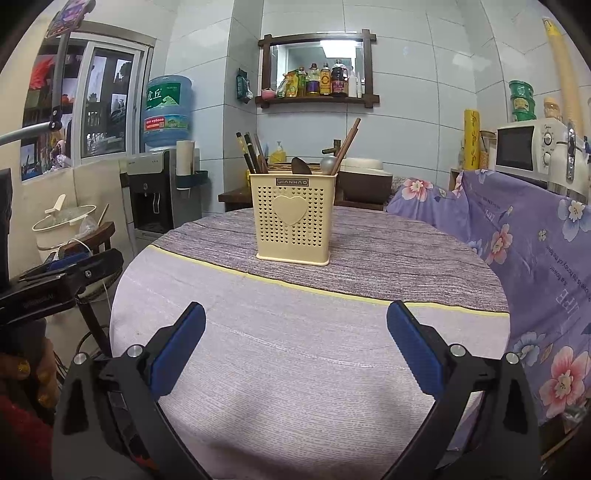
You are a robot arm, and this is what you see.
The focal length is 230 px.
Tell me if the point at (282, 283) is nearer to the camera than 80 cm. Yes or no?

Yes.

